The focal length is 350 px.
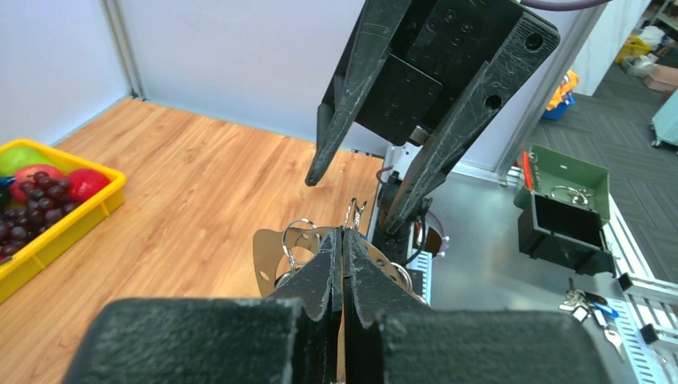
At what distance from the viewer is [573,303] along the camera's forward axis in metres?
0.623

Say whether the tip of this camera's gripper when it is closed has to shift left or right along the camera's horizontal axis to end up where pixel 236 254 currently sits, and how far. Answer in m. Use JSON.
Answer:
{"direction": "left", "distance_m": 0.192}

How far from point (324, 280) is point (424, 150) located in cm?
11.6

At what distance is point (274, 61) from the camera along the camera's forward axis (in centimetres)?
83.5

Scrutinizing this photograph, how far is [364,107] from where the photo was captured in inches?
8.64

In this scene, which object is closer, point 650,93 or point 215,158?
point 215,158

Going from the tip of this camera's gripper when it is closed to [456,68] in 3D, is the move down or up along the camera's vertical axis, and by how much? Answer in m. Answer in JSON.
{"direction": "up", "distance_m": 0.088}

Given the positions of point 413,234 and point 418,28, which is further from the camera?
point 413,234

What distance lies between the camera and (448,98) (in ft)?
0.661

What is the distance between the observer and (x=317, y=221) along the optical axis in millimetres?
695

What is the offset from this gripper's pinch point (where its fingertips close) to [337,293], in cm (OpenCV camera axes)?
(-0.1, 0.7, -6.4)

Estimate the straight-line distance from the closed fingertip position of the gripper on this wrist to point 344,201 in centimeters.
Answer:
59.7

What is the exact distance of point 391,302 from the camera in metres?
0.079

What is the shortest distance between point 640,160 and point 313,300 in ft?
11.695

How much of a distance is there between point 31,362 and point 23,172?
0.313 meters

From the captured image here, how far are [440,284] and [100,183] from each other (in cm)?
63.8

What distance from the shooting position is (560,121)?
9.932ft

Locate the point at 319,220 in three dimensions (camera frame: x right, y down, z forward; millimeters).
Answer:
(-52, 50, 696)

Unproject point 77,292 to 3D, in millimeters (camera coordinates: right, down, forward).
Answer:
(-410, 148, 522)

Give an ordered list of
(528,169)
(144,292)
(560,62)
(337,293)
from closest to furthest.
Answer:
(337,293), (144,292), (560,62), (528,169)

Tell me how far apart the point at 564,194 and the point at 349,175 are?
53.8cm

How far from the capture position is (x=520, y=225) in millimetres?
736

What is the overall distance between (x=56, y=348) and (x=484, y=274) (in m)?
0.685

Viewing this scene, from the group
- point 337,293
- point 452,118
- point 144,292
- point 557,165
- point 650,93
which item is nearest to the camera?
point 337,293

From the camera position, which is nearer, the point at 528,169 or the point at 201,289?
the point at 201,289

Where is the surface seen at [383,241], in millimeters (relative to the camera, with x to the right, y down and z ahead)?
(73, 88, 663)

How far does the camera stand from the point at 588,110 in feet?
10.766
